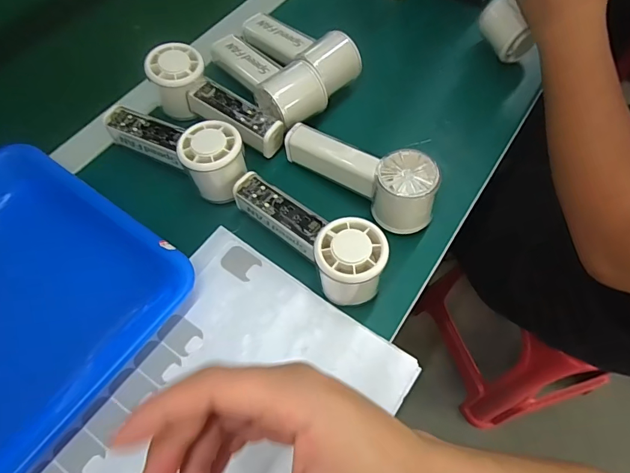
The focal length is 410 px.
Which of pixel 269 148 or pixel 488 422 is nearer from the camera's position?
pixel 269 148

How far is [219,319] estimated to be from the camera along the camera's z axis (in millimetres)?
349

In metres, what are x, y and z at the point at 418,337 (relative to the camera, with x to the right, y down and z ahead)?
(0.259, 0.255, 1.043)

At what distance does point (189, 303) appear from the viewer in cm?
35.5

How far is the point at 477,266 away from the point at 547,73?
0.313m

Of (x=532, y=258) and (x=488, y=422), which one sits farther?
(x=488, y=422)

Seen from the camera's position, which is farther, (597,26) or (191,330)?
(597,26)

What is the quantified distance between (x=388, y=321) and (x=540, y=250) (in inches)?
12.35

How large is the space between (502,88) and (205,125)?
0.348 meters

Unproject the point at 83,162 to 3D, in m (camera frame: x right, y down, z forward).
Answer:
(-0.229, -0.073, 0.412)

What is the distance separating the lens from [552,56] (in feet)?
1.327

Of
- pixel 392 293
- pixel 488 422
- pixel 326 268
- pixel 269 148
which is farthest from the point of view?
pixel 488 422

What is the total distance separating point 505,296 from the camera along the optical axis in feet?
2.029

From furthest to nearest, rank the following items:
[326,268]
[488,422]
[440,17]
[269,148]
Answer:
1. [488,422]
2. [440,17]
3. [269,148]
4. [326,268]

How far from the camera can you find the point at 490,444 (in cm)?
96.3

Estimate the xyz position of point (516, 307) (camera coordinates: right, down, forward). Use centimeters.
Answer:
(29.6, 10.5, 61.0)

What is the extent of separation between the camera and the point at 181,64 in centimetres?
41.6

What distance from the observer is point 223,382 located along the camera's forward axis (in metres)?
0.166

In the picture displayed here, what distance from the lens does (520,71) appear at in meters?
0.500

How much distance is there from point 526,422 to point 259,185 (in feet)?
3.138

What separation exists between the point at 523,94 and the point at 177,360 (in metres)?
0.463

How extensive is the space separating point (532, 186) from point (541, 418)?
0.720 m

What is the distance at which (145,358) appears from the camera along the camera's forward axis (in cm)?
33.5
